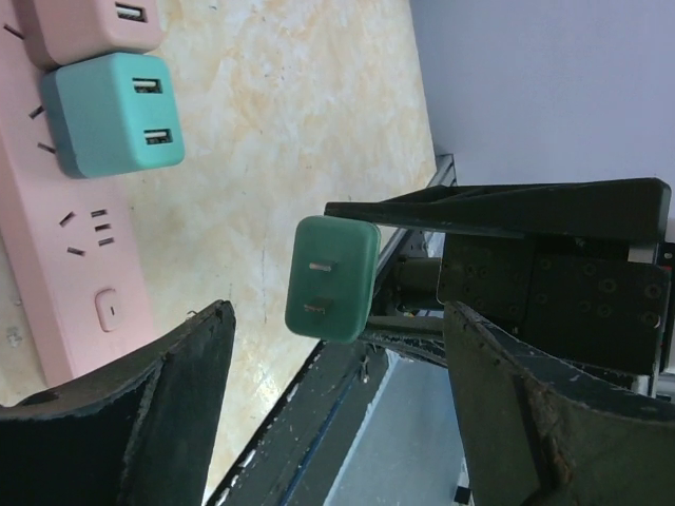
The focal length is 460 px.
> the teal plug at (108, 97) how wide
5.0 cm.
> Tell me: the teal plug at (108, 97) or the pink power strip, which is nearer the camera?
The teal plug.
